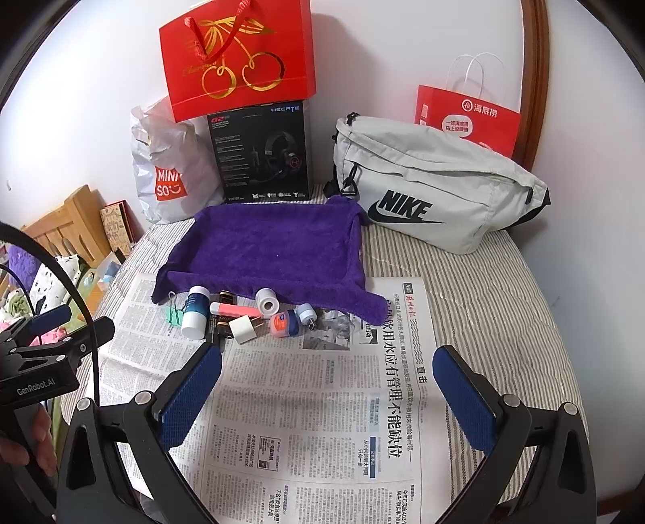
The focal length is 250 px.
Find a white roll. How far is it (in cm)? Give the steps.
Position in the image: (265, 297)
Edges: (260, 289), (273, 314)
Apparent size = √((273 − 260)² + (314 − 289)²) = 28 px
True size ≈ 3.8 cm
Depth = focal length × true size ÷ apparent size = 250 × 3.8 ÷ 28 = 33.9 cm
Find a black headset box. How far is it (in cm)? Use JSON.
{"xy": [261, 144], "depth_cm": 45.9}
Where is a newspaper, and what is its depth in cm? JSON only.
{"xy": [325, 424], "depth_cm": 23.7}
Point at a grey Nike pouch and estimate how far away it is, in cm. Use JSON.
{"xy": [428, 184], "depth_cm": 37.4}
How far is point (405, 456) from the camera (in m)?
0.205
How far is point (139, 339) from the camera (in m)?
0.310
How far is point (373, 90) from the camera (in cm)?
44.4
